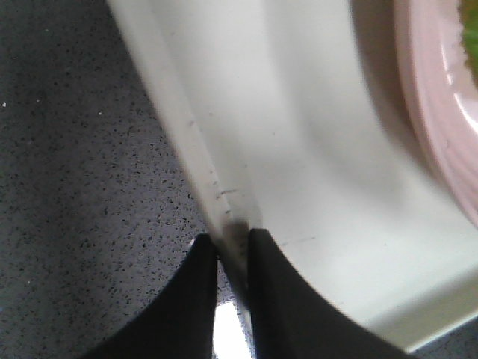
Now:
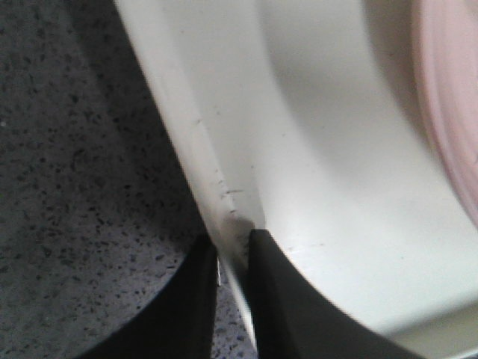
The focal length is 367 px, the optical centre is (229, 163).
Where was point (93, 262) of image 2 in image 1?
[131, 185]
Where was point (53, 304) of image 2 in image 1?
[108, 207]
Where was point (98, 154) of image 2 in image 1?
[139, 130]
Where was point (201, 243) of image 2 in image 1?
on the gripper
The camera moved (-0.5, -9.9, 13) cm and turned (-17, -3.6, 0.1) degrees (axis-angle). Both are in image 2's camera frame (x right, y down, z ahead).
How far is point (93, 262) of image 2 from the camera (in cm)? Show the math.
In image 1: (131, 185)
Lens distortion: small
With the camera's turn undone = (131, 185) rotated by (17, 3.6, -0.1) degrees = (153, 75)
Parallax in y = 75 - 262 = -187 px
Pixels from centre = 75 - 163 = -88 px
Depth = (focal length * move down - pixels from centre * move ahead) / parallax = (367 * (-9.9) - (-88) * 13) / (-187) = (-3633.3 - (-1144)) / (-187) = -2489.3 / (-187) = 13.3 cm
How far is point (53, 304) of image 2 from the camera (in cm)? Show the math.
In image 1: (108, 207)
Lens distortion: small
With the camera's turn undone = (108, 207) rotated by (17, 3.6, -0.1) degrees = (132, 98)
Parallax in y = 98 - 304 = -206 px
Pixels from centre = 98 - 163 = -65 px
Depth = (focal length * move down - pixels from centre * move ahead) / parallax = (367 * (-9.9) - (-65) * 13) / (-206) = (-3633.3 - (-845)) / (-206) = -2788.3 / (-206) = 13.5 cm
